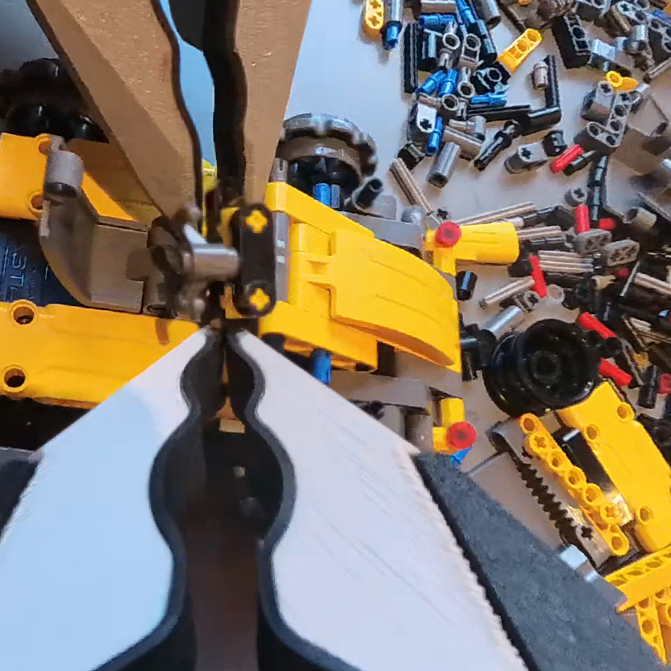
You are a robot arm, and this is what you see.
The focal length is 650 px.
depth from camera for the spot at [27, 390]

Somewhere near 14.2 cm.

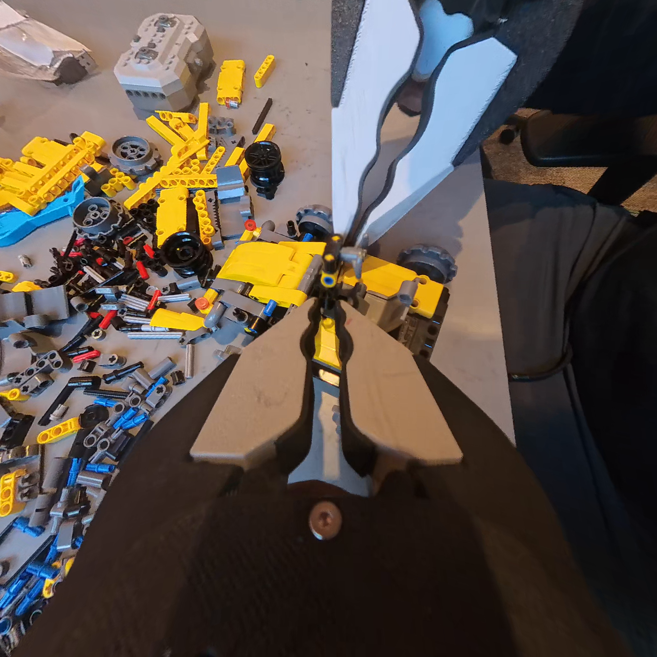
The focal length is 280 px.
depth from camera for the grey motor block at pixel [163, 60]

Somewhere near 24.9 cm.

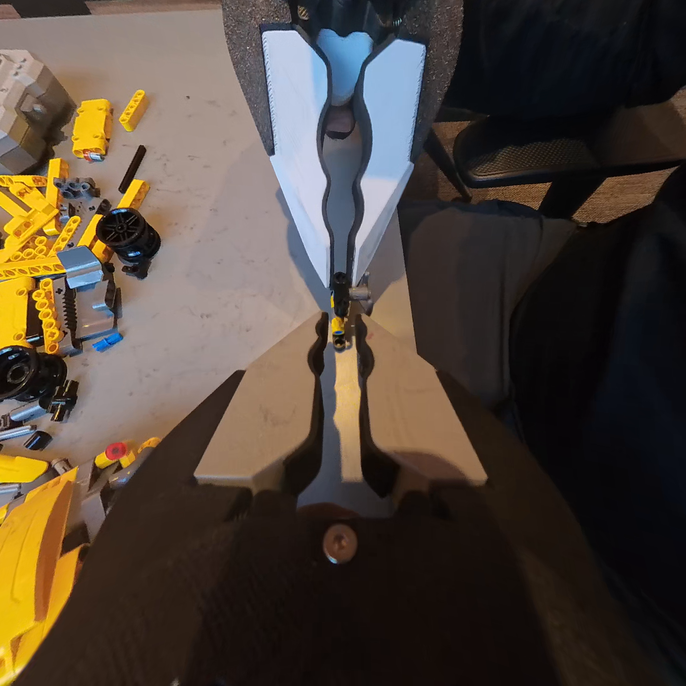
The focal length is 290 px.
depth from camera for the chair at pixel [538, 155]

Somewhere near 27.5 cm.

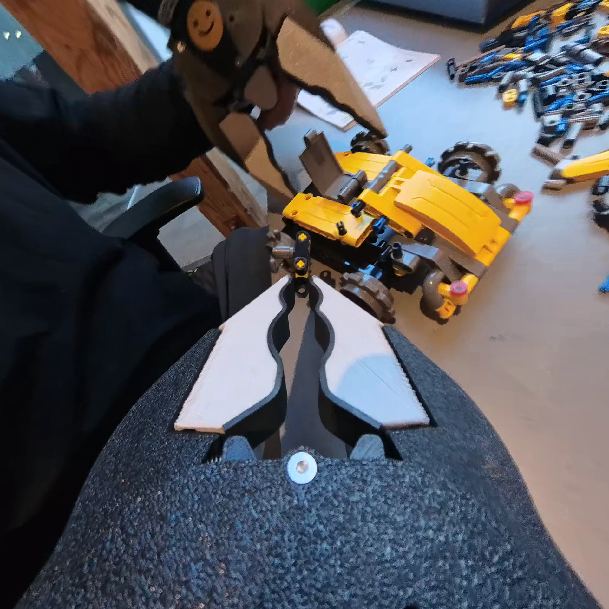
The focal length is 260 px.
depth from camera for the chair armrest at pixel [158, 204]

Somewhere near 43.1 cm.

